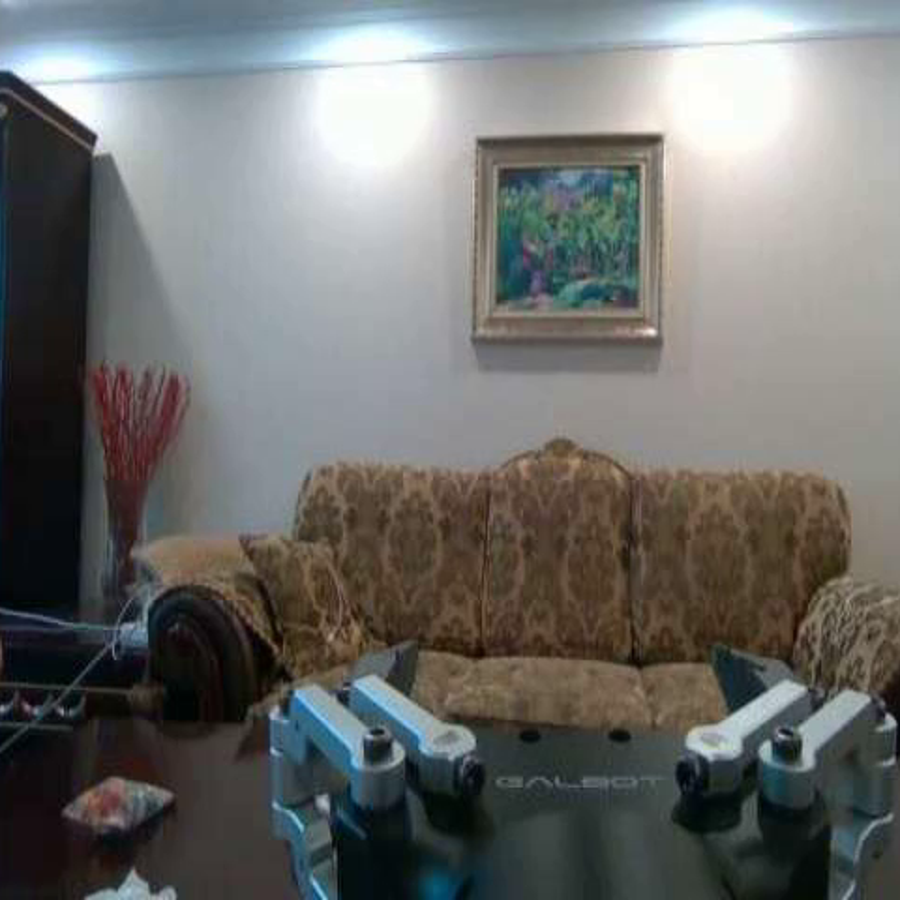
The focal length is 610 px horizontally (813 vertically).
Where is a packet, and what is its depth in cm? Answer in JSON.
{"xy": [119, 805], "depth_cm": 80.0}
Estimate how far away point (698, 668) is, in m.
1.921
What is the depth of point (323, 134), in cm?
268.1
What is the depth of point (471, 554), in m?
2.196
